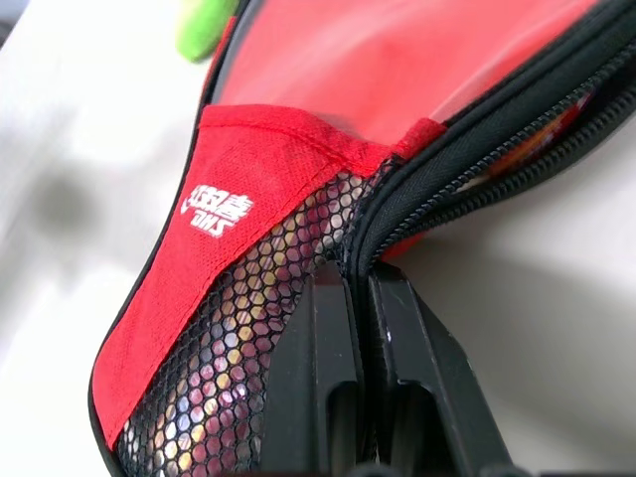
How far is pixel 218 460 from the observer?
8.3 cm

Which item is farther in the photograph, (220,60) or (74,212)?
(74,212)

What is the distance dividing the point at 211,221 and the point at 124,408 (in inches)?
2.49

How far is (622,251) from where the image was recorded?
9.5 centimetres

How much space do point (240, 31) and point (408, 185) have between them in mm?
148

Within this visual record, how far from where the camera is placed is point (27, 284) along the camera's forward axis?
0.30 meters

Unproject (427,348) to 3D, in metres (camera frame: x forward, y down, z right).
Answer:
(0.067, 0.019, 0.020)

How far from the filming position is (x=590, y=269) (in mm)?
97

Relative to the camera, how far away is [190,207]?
5.13 inches

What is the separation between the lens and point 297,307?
78mm

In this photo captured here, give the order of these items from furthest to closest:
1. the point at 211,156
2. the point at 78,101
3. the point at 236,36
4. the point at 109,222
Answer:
the point at 78,101
the point at 109,222
the point at 236,36
the point at 211,156

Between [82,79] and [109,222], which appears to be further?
[82,79]

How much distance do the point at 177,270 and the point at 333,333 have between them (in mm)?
74

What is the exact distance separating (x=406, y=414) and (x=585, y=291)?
0.209 feet

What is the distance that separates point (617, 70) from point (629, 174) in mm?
35

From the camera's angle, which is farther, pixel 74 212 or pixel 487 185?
pixel 74 212

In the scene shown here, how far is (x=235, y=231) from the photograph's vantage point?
11.2 cm

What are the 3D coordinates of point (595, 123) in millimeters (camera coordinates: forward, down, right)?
(84, -25, 61)

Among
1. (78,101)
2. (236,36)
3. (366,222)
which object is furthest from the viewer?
(78,101)

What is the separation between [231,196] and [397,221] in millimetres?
55

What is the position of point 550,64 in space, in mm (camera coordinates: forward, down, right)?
(71, -32, 43)

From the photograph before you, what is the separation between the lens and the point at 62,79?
42.5 cm

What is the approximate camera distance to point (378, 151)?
101 mm
